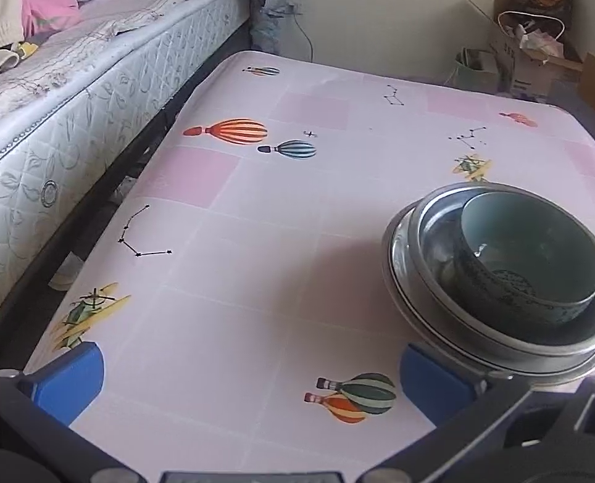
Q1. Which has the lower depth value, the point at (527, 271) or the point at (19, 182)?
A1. The point at (527, 271)

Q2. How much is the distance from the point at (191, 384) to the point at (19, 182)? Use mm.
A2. ~487 millimetres

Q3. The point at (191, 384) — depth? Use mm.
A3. ~278 millimetres

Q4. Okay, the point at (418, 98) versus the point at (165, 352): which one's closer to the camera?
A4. The point at (165, 352)

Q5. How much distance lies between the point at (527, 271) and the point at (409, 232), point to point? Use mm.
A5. ~112 millimetres

